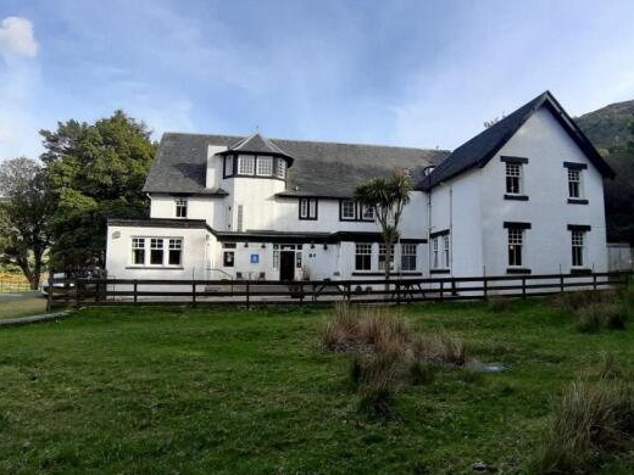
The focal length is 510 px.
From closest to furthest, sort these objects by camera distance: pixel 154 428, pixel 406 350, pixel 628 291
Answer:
1. pixel 154 428
2. pixel 406 350
3. pixel 628 291

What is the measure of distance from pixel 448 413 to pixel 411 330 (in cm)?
545

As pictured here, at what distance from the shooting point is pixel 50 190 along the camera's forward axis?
4727cm

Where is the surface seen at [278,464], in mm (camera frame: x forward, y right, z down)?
(5304, -388, 2325)

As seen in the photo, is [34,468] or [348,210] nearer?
[34,468]

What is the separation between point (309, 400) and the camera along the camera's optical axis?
7373 mm

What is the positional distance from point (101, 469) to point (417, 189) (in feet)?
95.3

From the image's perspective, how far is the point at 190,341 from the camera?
42.4 ft

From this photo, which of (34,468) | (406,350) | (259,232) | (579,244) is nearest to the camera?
(34,468)

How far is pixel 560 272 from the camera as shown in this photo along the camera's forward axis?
25.3 metres

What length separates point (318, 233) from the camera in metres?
32.6

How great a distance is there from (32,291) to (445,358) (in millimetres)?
47091

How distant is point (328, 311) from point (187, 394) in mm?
11032

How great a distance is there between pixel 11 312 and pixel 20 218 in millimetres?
34892

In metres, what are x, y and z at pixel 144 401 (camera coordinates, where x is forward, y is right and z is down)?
(7.57, -2.47, 2.36)

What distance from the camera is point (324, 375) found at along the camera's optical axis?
28.9 feet

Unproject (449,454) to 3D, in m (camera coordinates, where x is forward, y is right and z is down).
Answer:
(5.38, 1.40, 2.30)

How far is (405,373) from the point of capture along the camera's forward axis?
27.3ft

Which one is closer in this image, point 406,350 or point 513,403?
point 513,403

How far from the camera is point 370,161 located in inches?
1476

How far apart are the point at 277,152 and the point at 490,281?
614 inches

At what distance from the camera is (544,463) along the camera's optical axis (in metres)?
4.70

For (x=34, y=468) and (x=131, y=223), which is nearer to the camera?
(x=34, y=468)
